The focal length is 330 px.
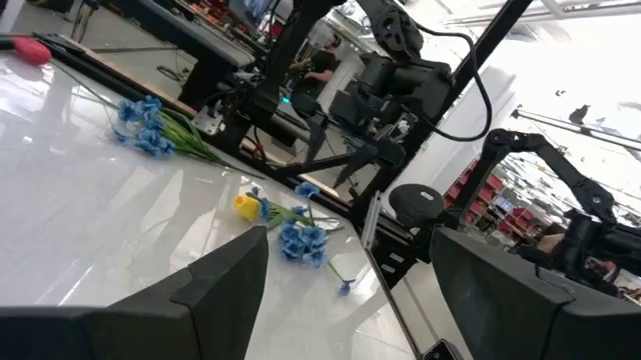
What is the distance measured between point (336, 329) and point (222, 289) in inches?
15.52

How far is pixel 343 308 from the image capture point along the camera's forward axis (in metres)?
0.476

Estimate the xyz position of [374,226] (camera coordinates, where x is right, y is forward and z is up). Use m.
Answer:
(0.122, 0.780, -0.104)

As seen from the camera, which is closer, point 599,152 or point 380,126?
point 380,126

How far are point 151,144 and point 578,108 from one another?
5.075 meters

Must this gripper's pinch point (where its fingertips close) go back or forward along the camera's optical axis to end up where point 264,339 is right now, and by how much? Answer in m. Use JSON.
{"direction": "forward", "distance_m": 0.229}

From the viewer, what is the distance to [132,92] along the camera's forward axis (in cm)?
63.7

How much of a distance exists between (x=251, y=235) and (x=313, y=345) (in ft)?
1.072

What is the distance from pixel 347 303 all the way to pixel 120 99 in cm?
55.2

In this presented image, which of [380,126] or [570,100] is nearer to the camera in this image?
[380,126]

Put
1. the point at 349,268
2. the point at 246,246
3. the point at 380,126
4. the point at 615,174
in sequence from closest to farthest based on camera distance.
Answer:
the point at 246,246, the point at 380,126, the point at 349,268, the point at 615,174

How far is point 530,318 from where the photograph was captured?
2.51 inches

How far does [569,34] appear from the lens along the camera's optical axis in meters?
3.685

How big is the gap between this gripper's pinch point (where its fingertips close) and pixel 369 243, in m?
0.659

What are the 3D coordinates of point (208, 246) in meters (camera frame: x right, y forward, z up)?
(-0.144, 0.408, -0.080)

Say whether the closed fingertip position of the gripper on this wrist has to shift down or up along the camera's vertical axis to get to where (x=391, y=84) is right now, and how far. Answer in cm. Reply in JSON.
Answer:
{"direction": "up", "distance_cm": 16.1}

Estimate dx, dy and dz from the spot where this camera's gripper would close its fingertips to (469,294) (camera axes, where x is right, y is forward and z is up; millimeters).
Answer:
(28, -25, -10)

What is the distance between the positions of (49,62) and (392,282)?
910 millimetres

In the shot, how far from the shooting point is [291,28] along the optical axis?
0.635 m

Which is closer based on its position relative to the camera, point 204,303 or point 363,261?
point 204,303

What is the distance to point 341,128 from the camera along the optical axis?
482 millimetres

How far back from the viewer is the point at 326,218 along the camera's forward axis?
2.432 ft

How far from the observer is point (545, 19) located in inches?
140.96

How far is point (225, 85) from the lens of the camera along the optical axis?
100.3 centimetres

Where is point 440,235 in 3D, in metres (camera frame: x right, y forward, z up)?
(0.037, 0.101, -0.016)

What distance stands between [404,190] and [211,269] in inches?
92.07

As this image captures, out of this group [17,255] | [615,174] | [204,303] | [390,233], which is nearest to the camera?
[204,303]
